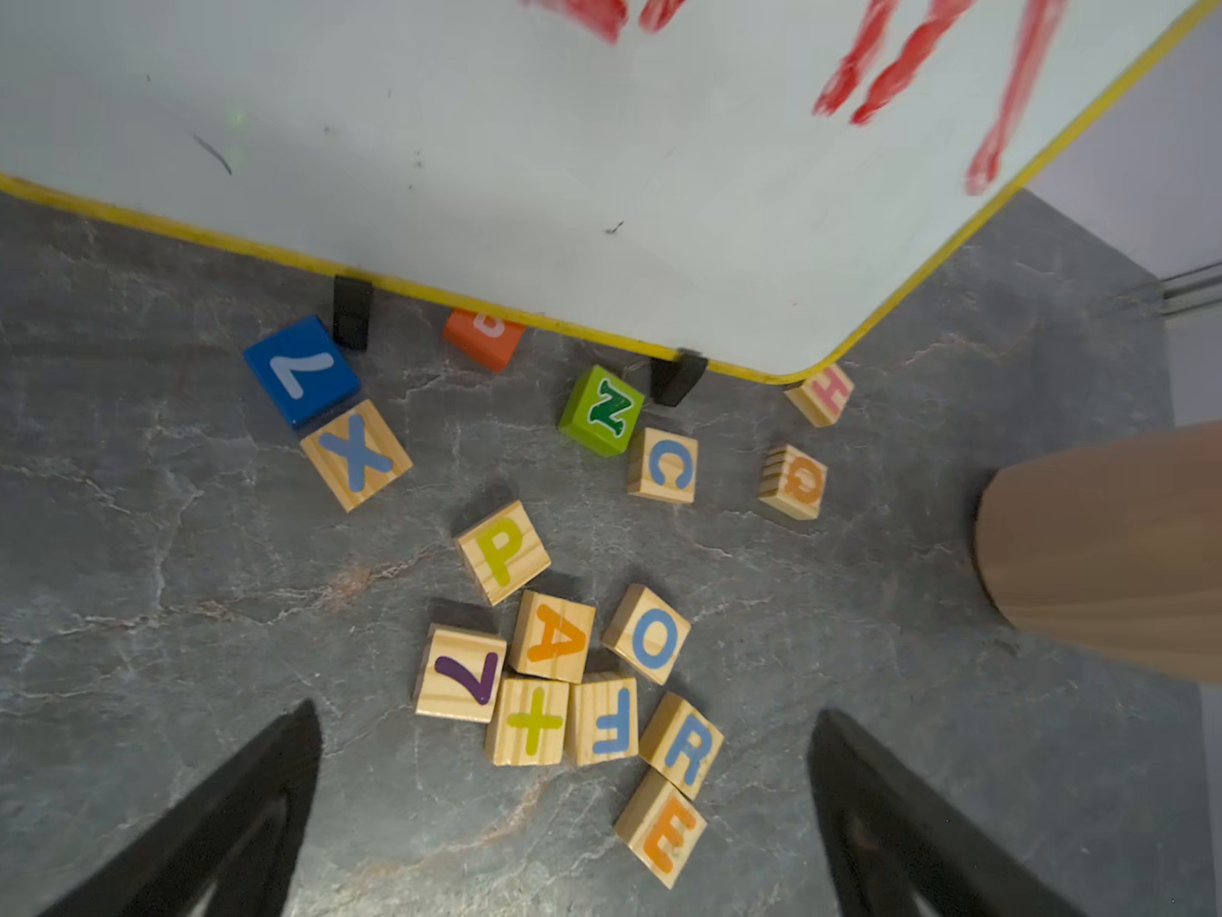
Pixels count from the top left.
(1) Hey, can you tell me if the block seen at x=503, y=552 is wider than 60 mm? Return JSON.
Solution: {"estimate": false}
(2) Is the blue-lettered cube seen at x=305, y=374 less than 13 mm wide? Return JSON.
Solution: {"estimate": false}
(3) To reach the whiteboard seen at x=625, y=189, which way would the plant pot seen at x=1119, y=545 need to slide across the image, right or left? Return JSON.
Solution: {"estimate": "left"}
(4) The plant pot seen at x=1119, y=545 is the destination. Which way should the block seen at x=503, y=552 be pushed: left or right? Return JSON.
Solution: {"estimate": "right"}
